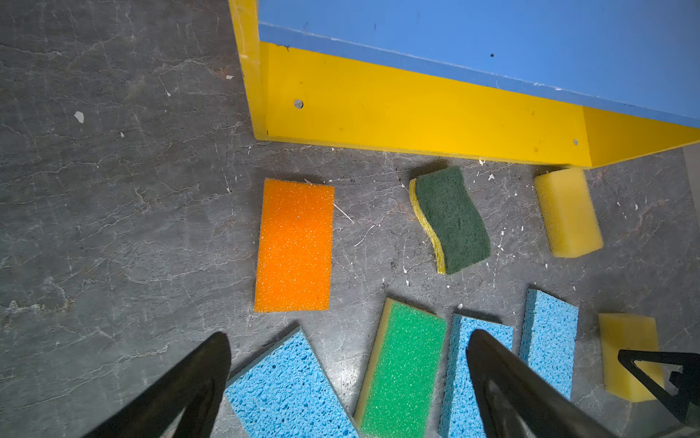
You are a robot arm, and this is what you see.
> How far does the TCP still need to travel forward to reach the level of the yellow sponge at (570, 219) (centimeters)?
22.8
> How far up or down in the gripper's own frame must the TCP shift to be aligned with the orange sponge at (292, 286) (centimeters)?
down 7.4
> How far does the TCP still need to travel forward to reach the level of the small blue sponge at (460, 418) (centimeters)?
7.6
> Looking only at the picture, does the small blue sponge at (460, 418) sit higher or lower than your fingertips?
lower
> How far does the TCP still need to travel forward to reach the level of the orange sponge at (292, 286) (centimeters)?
11.0
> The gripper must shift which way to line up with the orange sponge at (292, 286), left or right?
left
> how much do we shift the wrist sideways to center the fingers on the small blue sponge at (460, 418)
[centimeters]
right 11.8
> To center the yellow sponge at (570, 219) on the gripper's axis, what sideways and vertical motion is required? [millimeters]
right 300; down 74
